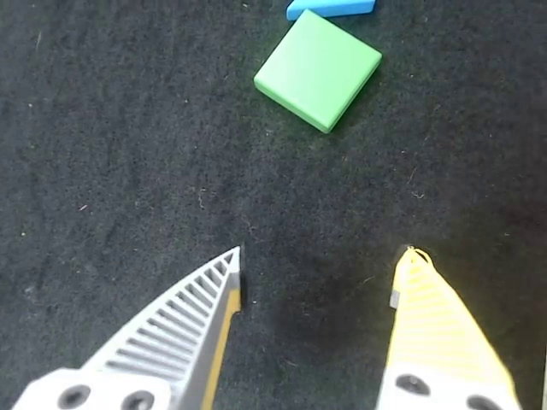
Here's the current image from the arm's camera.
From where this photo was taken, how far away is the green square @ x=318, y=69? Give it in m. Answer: 0.148 m
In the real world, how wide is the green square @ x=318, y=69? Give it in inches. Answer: 1.4 in
